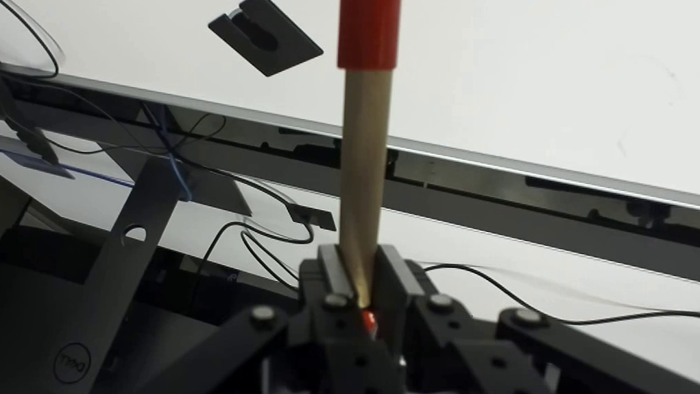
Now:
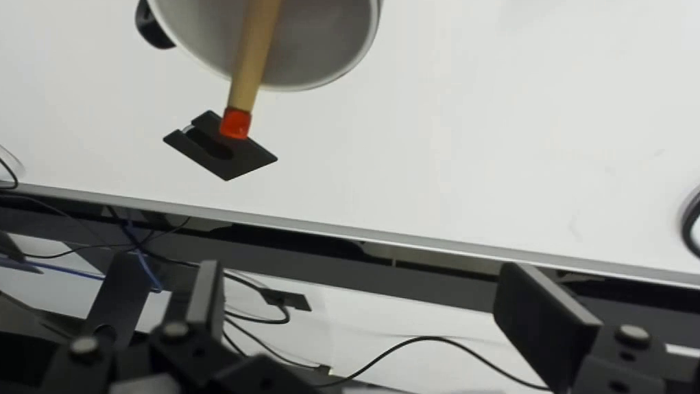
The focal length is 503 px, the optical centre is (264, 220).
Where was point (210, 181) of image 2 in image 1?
[250, 77]
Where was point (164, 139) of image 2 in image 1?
[209, 25]
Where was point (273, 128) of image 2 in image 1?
[324, 13]
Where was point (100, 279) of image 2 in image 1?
[129, 186]
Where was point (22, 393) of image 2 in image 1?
[52, 284]
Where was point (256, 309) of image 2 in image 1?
[282, 226]
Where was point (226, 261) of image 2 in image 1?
[259, 172]
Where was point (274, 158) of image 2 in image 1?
[320, 51]
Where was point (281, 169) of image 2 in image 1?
[326, 65]
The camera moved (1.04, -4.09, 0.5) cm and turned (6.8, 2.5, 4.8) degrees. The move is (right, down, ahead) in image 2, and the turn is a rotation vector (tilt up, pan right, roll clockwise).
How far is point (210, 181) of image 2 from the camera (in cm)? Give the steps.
Match in image 1: (250, 77)
Lens distortion: small
Corrected for the turn = (250, 77) rotated by (-6.8, -2.5, -4.8) degrees = (219, 142)
Disparity in y = 142 − 181 = -39 px
Pixels from centre = 142 − 220 = -78 px
Depth = (focal length × move down − pixels from centre × move ahead) / disparity = (503 × (-4.09) − (-78) × 0.5) / (-39) = (-2057.27 − (-39)) / (-39) = -2018.27 / (-39) = 51.8 cm
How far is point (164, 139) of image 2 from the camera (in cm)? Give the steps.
Match in image 1: (209, 25)
Lens distortion: small
Corrected for the turn = (209, 25) rotated by (-6.8, -2.5, -4.8) degrees = (176, 96)
Disparity in y = 96 − 139 = -43 px
Pixels from centre = 96 − 220 = -124 px
Depth = (focal length × move down − pixels from centre × move ahead) / disparity = (503 × (-4.09) − (-124) × 0.5) / (-43) = (-2057.27 − (-62)) / (-43) = -1995.27 / (-43) = 46.4 cm
